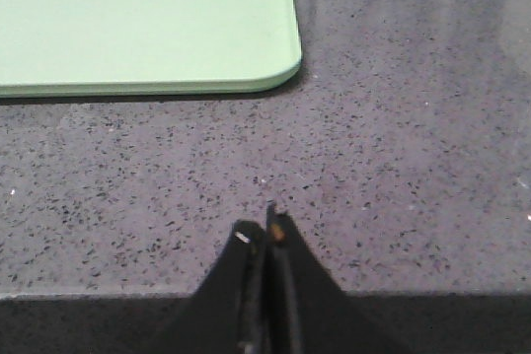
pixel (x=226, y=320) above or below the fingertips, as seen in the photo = below
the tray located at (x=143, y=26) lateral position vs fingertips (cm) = 9.3 to the left
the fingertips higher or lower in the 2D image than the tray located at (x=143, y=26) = lower
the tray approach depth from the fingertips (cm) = 28.6
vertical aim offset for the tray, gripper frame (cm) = 0.8 up
